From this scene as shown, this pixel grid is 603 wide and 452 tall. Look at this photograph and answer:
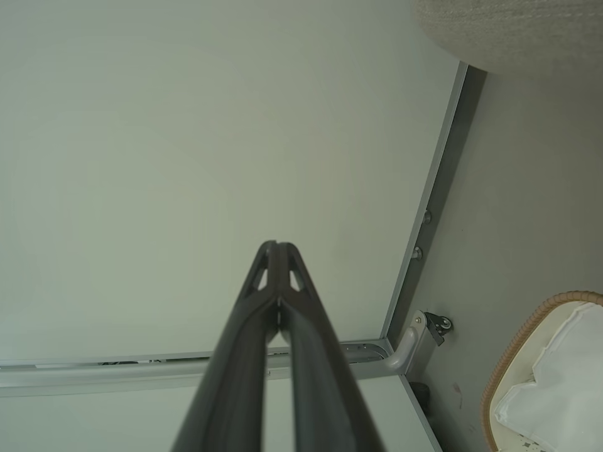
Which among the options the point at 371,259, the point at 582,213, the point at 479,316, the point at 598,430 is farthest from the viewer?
the point at 371,259

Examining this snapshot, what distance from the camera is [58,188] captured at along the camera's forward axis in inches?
22.14

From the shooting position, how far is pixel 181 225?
665 millimetres

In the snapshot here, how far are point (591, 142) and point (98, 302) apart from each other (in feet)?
3.285

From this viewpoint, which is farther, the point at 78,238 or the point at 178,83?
the point at 78,238

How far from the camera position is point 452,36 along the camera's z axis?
0.919 feet

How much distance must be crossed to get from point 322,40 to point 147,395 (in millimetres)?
882

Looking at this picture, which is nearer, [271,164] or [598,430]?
[598,430]

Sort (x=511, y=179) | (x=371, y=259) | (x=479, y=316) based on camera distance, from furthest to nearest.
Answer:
(x=371, y=259), (x=479, y=316), (x=511, y=179)

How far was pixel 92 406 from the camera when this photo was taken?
0.686m

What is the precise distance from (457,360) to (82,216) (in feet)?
2.978

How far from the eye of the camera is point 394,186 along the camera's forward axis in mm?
722

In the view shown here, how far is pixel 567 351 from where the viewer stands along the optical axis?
407 mm

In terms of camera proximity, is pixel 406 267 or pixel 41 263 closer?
pixel 41 263

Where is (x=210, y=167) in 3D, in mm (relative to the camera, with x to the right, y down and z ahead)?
(-187, -121, 620)

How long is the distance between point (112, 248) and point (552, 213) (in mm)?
844

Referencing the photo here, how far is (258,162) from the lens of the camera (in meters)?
0.636

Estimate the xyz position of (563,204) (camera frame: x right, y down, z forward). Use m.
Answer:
(0.407, -0.033, 0.512)

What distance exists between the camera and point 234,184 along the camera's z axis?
65.0cm

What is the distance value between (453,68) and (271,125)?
14.39 inches

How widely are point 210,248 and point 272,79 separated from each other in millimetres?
392

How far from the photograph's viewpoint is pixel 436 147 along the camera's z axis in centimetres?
69.0

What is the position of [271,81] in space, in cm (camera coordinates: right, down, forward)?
(-5.7, -26.7, 56.5)
